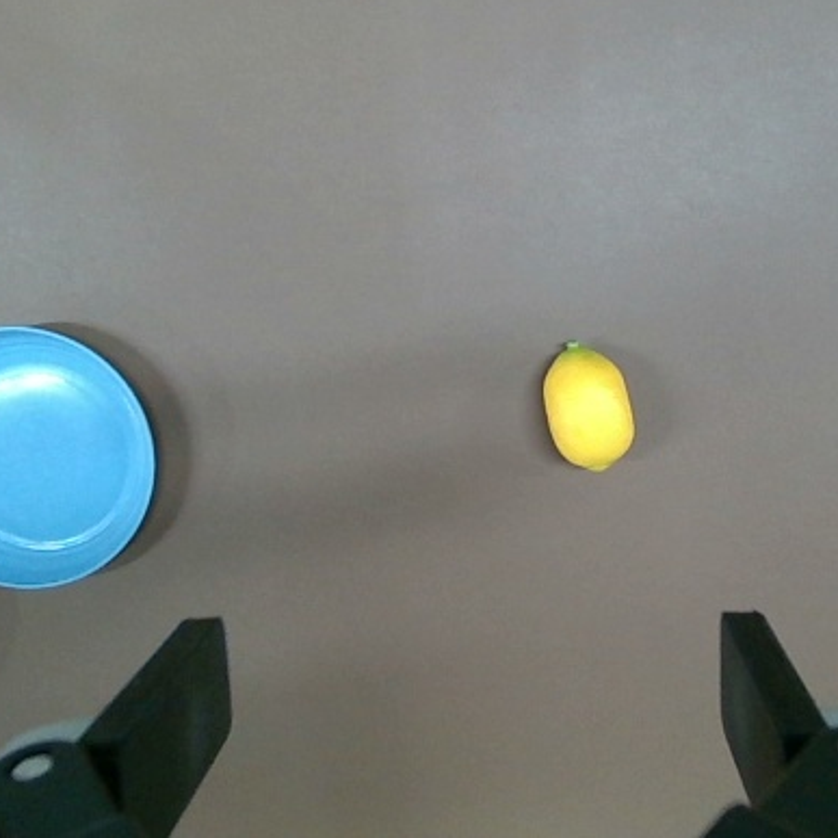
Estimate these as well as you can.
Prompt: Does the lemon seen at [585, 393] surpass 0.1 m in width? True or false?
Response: False.

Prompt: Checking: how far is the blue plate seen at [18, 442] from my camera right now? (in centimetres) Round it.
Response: Approximately 63 cm.

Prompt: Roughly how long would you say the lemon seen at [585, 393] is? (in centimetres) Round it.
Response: Approximately 9 cm.

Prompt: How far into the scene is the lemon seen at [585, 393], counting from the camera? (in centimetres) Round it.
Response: Approximately 57 cm.

